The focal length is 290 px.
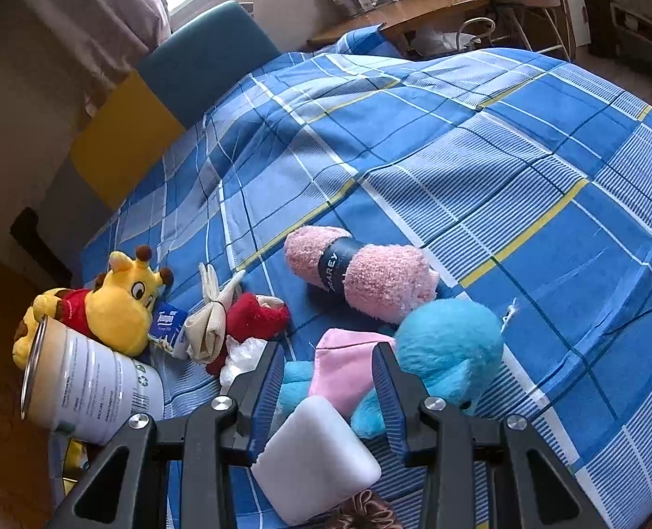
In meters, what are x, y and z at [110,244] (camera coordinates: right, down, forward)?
(-0.541, -0.055, 0.564)

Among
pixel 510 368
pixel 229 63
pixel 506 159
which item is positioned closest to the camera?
pixel 510 368

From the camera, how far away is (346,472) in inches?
4.12

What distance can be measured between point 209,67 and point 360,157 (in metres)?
0.68

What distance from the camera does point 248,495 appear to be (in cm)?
16.4

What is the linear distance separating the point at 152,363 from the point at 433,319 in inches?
13.73

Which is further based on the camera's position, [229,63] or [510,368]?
[229,63]

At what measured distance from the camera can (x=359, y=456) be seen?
0.354ft

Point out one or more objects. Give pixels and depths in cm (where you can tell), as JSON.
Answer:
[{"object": "wooden desk", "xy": [408, 11]}, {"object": "white sponge", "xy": [318, 459], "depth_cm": 11.6}, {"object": "pink cloth", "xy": [343, 367], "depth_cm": 15.9}, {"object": "blue plush toy", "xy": [445, 348], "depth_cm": 10.8}, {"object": "bed", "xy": [496, 168], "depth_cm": 21.1}]

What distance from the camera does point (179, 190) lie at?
0.55m

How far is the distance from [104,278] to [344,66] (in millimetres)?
594

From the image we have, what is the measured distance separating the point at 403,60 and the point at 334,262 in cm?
49.6

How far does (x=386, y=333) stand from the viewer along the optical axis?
19.0cm

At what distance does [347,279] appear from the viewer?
0.628ft

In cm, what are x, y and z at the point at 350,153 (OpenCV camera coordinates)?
(2.8, -13.2, 31.8)

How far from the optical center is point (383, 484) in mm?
133

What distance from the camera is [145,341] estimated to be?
0.996 feet

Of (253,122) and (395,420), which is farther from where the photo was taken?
(253,122)
